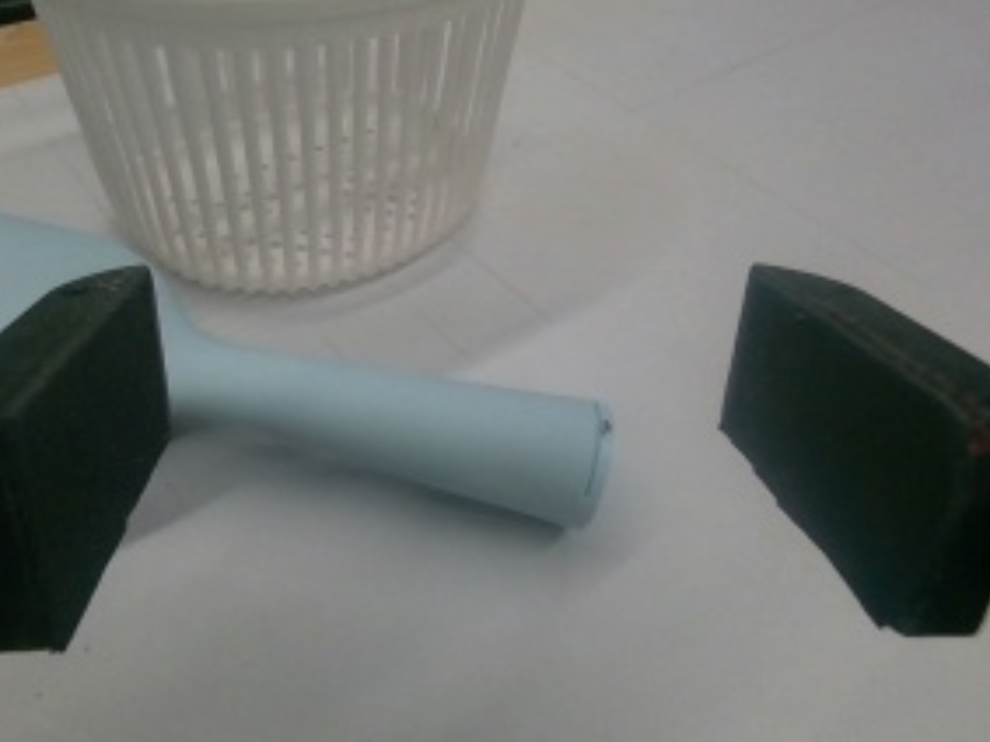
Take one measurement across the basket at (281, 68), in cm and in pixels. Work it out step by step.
True size ≈ 11.8 cm
Opposite edges: (78, 117), (495, 117)
Size in the image = 495 − 78 = 417 px
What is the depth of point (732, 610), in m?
0.177
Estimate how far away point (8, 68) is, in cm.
34.7
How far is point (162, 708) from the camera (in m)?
0.155
